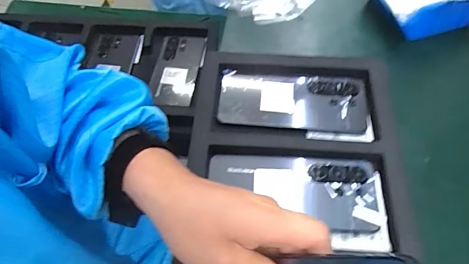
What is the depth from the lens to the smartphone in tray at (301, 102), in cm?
43.2
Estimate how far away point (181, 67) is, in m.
0.650
